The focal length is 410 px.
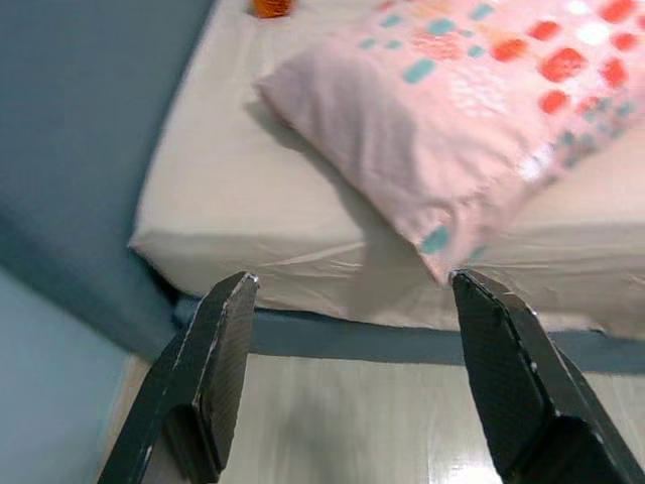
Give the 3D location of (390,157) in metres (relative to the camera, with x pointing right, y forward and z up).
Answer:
(0.070, 0.439, 0.087)

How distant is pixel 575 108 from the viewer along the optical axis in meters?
0.403

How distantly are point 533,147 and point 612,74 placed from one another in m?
0.115

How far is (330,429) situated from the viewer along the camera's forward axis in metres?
0.726

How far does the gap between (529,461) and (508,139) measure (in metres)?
0.382

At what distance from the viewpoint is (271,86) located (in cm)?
58.3

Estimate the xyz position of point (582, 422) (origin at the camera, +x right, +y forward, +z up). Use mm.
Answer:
(40, 64, -29)

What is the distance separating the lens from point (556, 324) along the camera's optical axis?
0.584 m

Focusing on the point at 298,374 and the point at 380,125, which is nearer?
the point at 380,125

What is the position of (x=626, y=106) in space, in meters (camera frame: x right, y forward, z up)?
(0.308, 0.418, 0.136)

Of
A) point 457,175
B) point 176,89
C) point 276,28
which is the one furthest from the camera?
point 276,28

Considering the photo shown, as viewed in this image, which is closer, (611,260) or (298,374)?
(611,260)

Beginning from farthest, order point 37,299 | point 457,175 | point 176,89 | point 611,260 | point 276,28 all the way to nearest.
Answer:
point 276,28 → point 176,89 → point 37,299 → point 611,260 → point 457,175

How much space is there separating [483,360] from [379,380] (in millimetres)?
716

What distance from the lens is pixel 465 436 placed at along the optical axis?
27.34 inches

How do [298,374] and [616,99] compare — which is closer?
[616,99]

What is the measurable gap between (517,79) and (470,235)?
0.167m

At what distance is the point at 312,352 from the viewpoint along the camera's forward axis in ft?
2.528

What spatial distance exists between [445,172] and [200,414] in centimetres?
37.7

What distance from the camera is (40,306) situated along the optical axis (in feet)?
1.778

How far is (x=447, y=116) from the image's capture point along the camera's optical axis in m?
0.418

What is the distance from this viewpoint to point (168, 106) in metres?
0.680

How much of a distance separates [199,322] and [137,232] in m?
0.505
